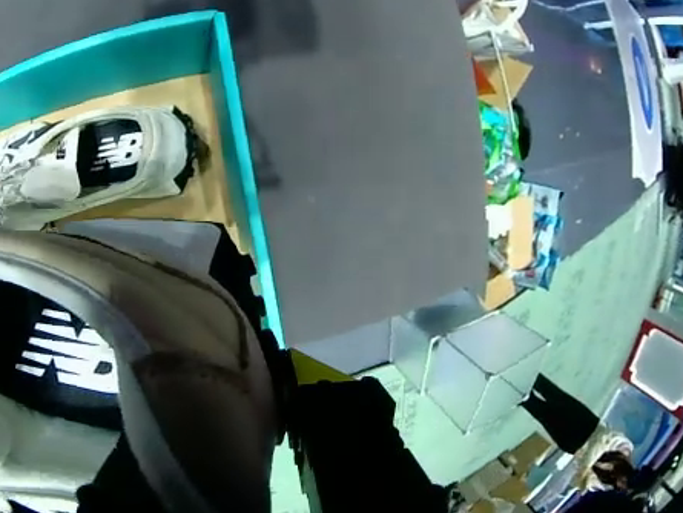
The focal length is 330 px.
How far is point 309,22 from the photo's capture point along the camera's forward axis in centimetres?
30.4

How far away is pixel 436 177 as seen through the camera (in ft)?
1.410

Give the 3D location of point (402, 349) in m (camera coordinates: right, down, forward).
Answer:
(0.286, 0.414, 1.411)

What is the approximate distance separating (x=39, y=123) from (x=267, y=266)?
0.947 feet

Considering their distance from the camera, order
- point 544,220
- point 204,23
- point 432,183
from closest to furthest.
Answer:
point 204,23 → point 432,183 → point 544,220

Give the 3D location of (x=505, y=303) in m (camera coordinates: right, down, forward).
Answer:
(0.857, 0.247, 1.517)

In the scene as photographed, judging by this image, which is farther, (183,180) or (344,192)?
(344,192)

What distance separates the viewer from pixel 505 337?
45.98 inches

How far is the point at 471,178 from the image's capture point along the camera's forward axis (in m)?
0.458

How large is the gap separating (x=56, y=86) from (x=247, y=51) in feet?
0.667

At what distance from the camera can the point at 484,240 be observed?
50.4cm

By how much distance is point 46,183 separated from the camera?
17.0cm

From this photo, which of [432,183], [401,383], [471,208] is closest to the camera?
[432,183]

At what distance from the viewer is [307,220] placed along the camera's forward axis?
373 mm

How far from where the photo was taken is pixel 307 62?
1.044ft

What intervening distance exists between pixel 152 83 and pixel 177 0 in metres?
0.107

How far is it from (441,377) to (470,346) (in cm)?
17.3

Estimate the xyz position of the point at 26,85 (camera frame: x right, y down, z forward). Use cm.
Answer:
(-23.0, -12.9, 13.0)

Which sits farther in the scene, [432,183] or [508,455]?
[508,455]

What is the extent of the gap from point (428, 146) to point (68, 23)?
1.570 ft

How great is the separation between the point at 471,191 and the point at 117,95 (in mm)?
484

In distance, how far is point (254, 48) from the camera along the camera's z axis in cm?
29.1
